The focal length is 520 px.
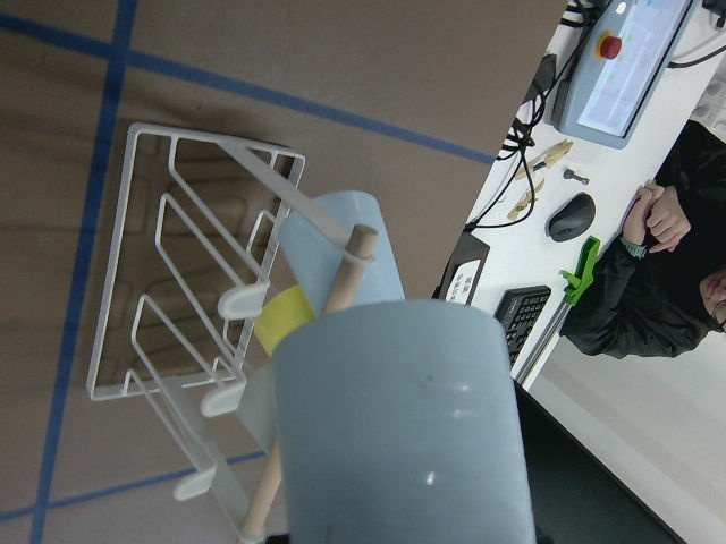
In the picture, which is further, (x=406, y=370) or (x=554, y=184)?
(x=554, y=184)

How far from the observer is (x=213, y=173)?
39.1 cm

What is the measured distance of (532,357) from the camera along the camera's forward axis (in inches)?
47.35

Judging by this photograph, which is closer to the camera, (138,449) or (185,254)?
(185,254)

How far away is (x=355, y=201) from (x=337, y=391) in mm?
242

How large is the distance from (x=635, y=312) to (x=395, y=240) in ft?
3.050

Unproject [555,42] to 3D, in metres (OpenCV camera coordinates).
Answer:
(0.252, -0.301, 0.692)

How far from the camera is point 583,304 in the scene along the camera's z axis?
116.4 centimetres

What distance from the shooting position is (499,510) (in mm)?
109

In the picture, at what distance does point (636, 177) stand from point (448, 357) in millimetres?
1090

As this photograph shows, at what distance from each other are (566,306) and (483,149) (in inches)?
28.14

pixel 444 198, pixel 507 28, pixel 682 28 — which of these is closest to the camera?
pixel 507 28

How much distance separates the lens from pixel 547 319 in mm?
1149

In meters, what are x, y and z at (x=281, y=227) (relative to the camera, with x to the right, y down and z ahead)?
(-0.056, -0.029, 0.354)

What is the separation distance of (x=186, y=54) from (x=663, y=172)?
3.764ft

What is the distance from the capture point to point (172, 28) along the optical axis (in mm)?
326

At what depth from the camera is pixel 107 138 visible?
33.5 cm

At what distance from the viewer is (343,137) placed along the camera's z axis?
446 millimetres

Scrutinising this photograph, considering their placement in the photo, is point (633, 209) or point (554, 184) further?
point (633, 209)

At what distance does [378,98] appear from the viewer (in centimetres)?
44.6

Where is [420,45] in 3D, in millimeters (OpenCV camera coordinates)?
(47, -190, 444)

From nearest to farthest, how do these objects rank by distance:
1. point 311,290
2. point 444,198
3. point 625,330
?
1. point 311,290
2. point 444,198
3. point 625,330

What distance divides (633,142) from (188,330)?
2.865 ft
